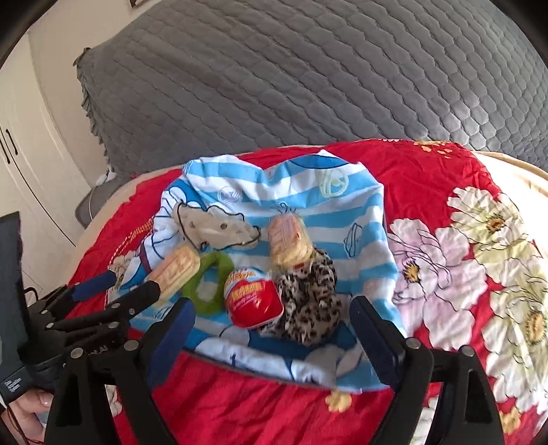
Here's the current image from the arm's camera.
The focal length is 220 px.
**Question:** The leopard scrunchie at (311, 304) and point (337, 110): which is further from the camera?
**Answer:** Point (337, 110)

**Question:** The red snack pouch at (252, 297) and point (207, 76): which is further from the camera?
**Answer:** Point (207, 76)

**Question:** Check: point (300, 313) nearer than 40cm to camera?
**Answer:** Yes

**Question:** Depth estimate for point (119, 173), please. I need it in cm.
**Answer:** 66.3cm

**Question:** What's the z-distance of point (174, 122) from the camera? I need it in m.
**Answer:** 0.514m

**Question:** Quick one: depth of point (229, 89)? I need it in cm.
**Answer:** 44.1cm

